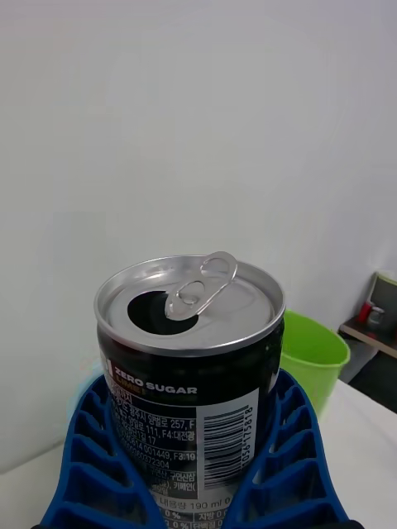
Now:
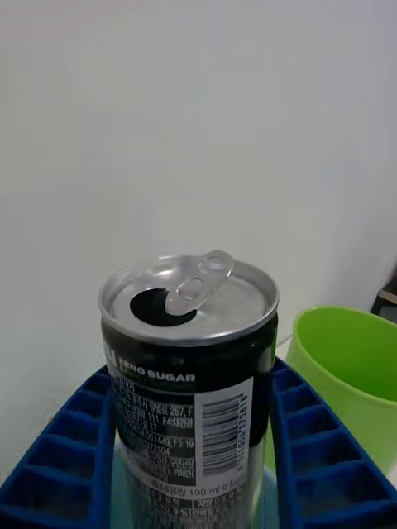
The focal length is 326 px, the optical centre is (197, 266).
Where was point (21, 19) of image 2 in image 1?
[99, 114]
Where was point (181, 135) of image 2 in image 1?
[178, 179]
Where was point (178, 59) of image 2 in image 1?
[180, 134]
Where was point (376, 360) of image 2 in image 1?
[310, 353]
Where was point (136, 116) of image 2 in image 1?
[152, 165]
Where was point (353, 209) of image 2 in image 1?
[309, 246]
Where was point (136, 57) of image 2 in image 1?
[155, 133]
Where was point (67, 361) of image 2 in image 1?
[86, 323]
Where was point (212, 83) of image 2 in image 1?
[201, 149]
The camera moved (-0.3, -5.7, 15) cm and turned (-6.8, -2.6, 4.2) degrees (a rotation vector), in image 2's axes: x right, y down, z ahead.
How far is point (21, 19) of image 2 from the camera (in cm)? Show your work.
In image 1: (99, 114)
Lens distortion: small
With the camera's turn undone = (99, 114) rotated by (6.8, 2.6, -4.2) degrees = (96, 74)
Shift in x = 96 − 21 = 75 px
Pixels from centre = 96 − 197 = -101 px
Depth = (focal length × move right − pixels from centre × move ahead) ÷ shift = (326 × (-0.3) − (-101) × 15) ÷ 75 = (-97.8 − (-1515)) ÷ 75 = 1417.2 ÷ 75 = 18.9 cm
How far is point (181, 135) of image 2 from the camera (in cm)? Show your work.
In image 1: (178, 179)
Lens distortion: small
With the camera's turn undone = (178, 179) rotated by (6.8, 2.6, -4.2) degrees = (184, 137)
Shift in x = 184 − 181 = 3 px, too small to triangulate
Estimated depth ≈ 30.1 cm
